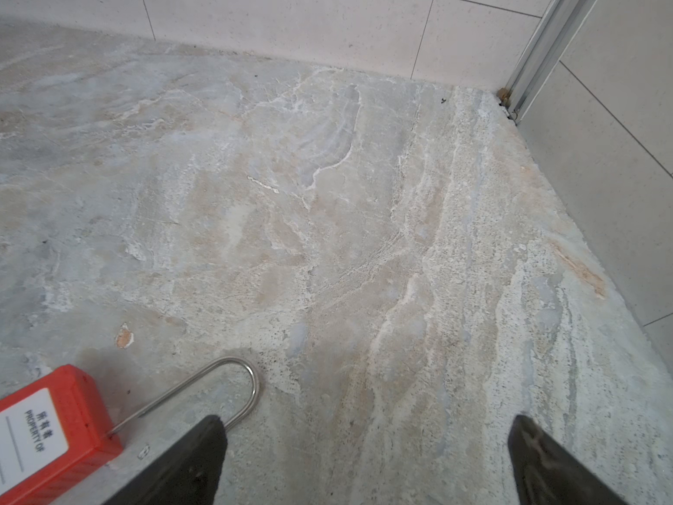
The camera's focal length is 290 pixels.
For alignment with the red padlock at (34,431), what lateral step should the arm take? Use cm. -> left: 12.8 cm
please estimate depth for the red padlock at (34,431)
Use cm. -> 11.5 cm
